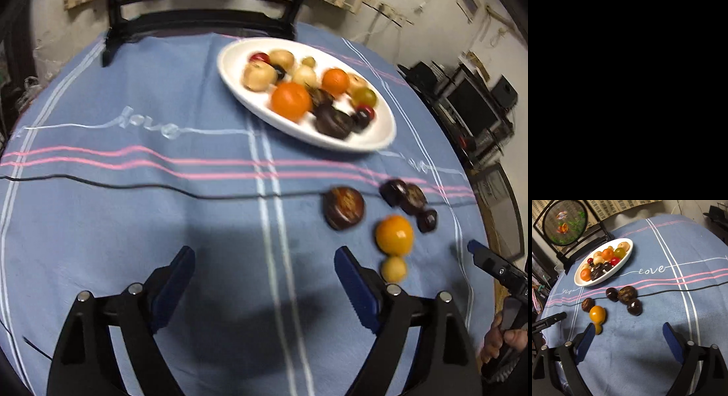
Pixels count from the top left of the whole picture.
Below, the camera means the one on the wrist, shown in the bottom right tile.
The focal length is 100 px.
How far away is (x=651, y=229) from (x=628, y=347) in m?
0.44

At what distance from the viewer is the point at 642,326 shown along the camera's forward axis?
16.7 centimetres

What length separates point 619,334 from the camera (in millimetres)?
177

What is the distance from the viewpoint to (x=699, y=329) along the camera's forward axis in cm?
11.7

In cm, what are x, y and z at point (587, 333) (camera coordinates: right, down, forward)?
(-4.4, 3.8, 8.9)

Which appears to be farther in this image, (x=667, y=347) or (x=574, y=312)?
(x=574, y=312)

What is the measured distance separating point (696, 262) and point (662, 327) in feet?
0.55

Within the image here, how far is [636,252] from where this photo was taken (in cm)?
28.7

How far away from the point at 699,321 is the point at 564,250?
163.5 cm

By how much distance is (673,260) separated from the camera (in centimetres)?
20.6

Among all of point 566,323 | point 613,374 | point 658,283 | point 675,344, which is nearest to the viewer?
point 675,344

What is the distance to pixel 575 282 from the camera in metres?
0.30

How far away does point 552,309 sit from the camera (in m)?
0.35

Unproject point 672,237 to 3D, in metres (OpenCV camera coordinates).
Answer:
(0.144, -0.206, 0.250)

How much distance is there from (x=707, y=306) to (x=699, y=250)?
165 mm

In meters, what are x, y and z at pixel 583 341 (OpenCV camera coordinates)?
(-0.045, 0.041, 0.076)

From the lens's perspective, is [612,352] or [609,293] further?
[609,293]

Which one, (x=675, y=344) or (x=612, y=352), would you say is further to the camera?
(x=612, y=352)

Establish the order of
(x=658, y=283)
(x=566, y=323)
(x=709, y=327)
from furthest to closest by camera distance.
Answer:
(x=566, y=323) → (x=658, y=283) → (x=709, y=327)

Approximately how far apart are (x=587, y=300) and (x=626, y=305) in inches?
4.44

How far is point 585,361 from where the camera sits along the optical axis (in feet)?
0.55

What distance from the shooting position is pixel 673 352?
7.4 cm

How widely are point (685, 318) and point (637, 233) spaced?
1.285ft
